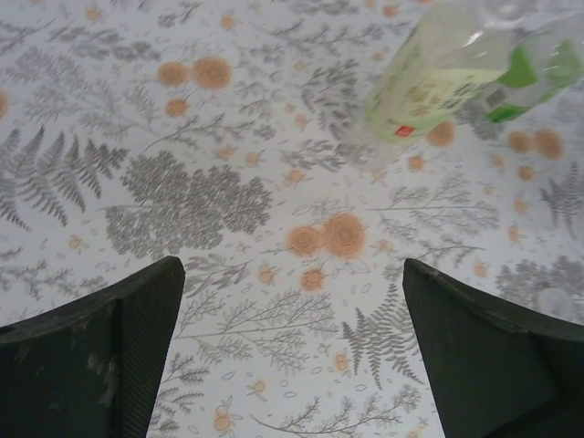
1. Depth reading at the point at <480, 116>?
It's roughly 42 centimeters from the lens.
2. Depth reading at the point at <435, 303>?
It's roughly 11 centimeters from the lens.
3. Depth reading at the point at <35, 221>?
It's roughly 32 centimeters from the lens.
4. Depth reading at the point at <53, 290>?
It's roughly 31 centimeters from the lens.
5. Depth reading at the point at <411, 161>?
It's roughly 40 centimeters from the lens.
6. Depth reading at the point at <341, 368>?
It's roughly 33 centimeters from the lens.
